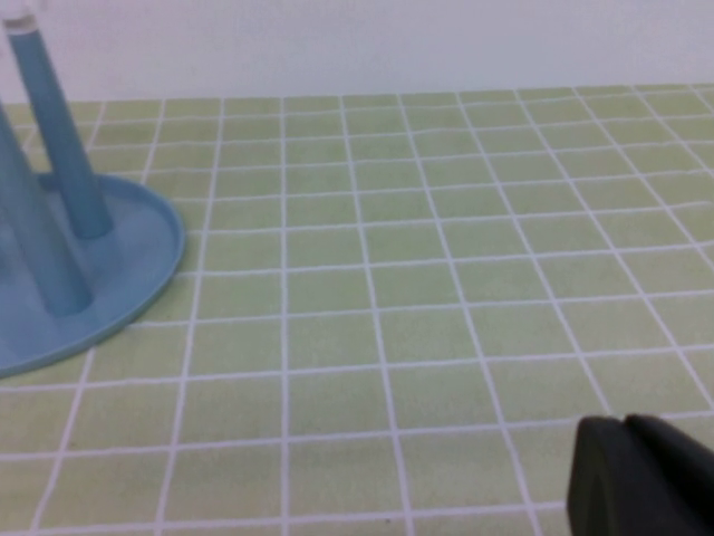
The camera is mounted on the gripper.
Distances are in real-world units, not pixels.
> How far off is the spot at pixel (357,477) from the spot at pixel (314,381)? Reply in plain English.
A string stretched from the spot at pixel (314,381) to the spot at pixel (357,477) would measure 5.8cm.
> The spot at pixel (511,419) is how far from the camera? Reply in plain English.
Along the camera's viewing axis, the spot at pixel (511,419) is 31.0cm out.
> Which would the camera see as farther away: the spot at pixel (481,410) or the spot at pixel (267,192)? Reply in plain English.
For the spot at pixel (481,410) versus the spot at pixel (267,192), the deeper object is the spot at pixel (267,192).
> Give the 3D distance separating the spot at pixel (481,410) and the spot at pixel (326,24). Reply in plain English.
The actual distance between the spot at pixel (481,410) and the spot at pixel (326,24) is close to 35.7cm.
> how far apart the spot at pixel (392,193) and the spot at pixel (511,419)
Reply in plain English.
The direct distance between the spot at pixel (392,193) and the spot at pixel (511,419) works out to 19.7cm.
